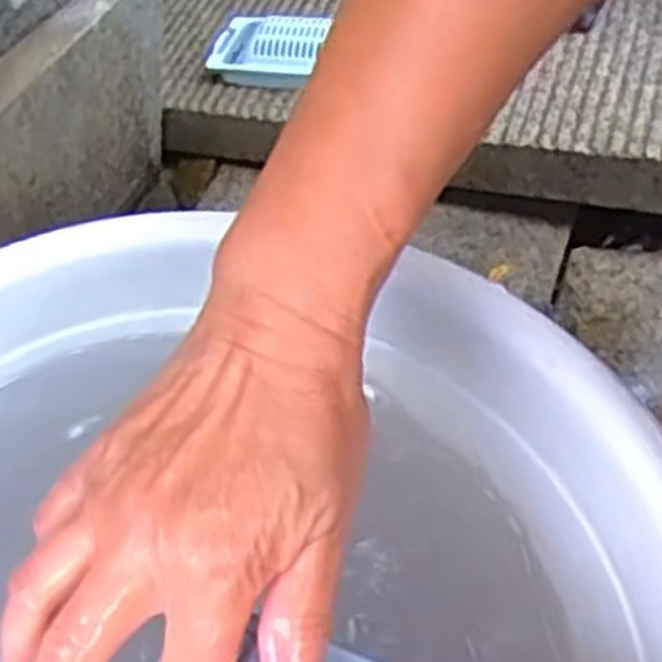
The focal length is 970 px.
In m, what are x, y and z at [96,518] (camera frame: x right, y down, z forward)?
(-0.071, 0.056, 0.289)

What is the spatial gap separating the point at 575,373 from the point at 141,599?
0.637 feet

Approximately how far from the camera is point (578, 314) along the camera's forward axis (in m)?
0.622

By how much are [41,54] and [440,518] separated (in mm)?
309

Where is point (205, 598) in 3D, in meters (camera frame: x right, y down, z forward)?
(-0.036, 0.075, 0.276)

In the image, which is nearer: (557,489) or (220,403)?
(220,403)

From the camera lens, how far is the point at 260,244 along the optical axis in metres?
0.300

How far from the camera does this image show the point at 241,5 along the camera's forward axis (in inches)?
29.60

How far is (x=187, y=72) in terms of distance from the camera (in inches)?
27.45

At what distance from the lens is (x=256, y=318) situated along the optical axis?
29.7 cm

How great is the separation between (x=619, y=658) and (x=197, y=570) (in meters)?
0.179

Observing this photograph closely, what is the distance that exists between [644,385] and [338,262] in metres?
0.350

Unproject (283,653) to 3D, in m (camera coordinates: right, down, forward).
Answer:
(-0.015, 0.092, 0.288)

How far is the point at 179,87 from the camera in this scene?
0.687 metres

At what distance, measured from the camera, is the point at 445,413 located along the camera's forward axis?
0.431m

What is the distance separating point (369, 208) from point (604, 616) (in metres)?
0.188

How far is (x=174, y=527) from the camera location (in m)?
0.279

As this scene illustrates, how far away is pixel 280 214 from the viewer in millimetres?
298

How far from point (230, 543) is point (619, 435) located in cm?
17.0
